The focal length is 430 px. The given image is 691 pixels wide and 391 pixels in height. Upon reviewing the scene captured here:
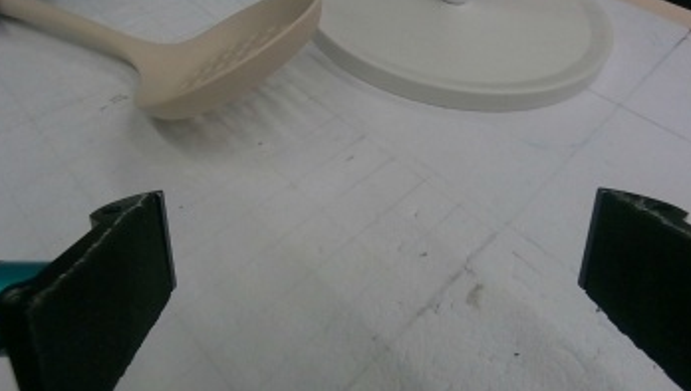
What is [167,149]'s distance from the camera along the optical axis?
0.20m

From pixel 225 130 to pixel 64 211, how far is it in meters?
0.08

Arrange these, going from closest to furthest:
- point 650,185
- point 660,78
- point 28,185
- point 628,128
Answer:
point 28,185 → point 650,185 → point 628,128 → point 660,78

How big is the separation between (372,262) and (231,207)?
64mm

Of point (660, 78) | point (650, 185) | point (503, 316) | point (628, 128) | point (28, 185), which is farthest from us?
point (660, 78)

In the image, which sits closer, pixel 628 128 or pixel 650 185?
pixel 650 185

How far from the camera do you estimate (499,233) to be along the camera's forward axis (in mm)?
185

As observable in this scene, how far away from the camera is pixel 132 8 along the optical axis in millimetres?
279

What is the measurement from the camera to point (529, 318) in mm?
161

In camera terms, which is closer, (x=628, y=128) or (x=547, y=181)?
(x=547, y=181)

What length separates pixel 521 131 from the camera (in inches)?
8.98

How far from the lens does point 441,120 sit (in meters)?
0.23

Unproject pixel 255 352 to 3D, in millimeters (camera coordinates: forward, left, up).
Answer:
(145, 31, -53)

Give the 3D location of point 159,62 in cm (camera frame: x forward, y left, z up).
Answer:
(23.4, 10.3, 7.4)

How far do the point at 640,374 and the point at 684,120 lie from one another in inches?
6.49

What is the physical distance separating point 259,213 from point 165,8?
0.611 feet

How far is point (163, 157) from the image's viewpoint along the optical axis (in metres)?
0.20

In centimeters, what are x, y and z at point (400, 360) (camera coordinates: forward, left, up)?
(14.7, -1.8, -5.6)

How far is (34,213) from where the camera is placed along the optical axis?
172 millimetres

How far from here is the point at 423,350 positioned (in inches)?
5.92

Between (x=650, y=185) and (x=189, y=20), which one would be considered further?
(x=189, y=20)

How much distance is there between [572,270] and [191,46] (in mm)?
221

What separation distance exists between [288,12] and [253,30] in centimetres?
2.3
